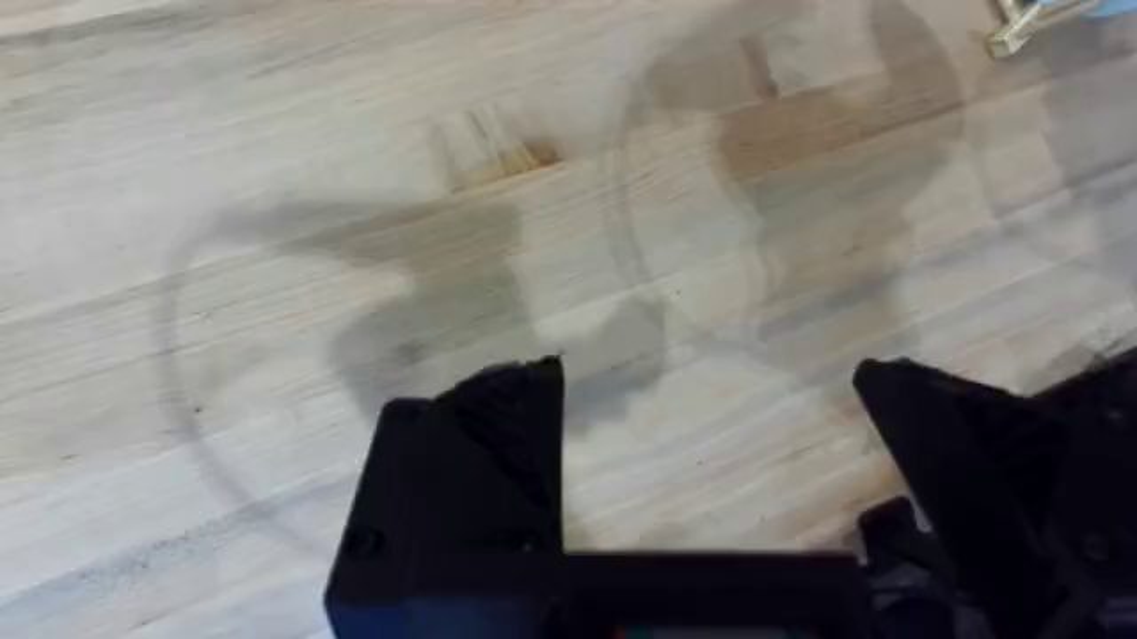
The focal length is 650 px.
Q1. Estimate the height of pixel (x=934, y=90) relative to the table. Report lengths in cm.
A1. Roughly 0.0 cm.

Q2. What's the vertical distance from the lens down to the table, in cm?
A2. Roughly 40.6 cm.

